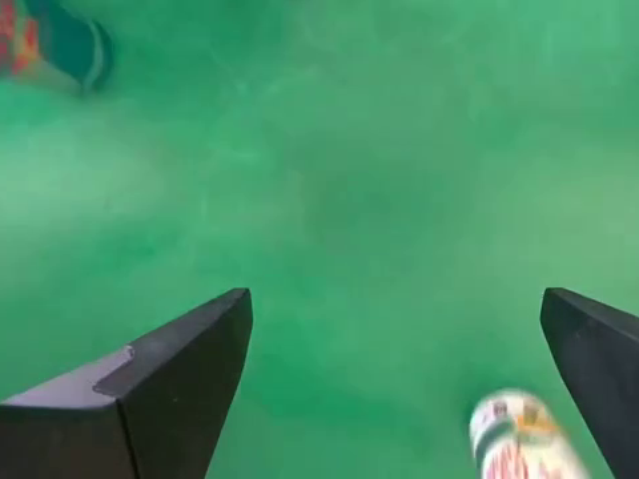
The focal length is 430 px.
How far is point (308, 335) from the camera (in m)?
0.298
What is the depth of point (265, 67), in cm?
26.6
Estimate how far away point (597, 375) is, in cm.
8.6
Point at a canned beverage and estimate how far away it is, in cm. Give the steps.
Pixel: (521, 446)
Opposite edges: (470, 434), (563, 434)
Apparent size = 563 - 470 = 93 px
True size ~ 5.6 cm
Distance = focal length * true size / apparent size = 430 * 5.6 / 93 = 25.9 cm
